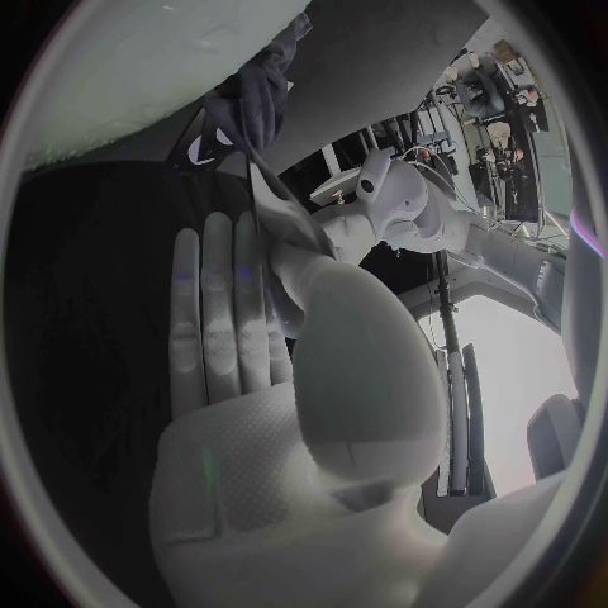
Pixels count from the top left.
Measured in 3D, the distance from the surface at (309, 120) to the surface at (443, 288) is 0.637 metres.
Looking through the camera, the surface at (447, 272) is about 2.125 metres away.
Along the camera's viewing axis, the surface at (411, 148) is 0.490 metres out.
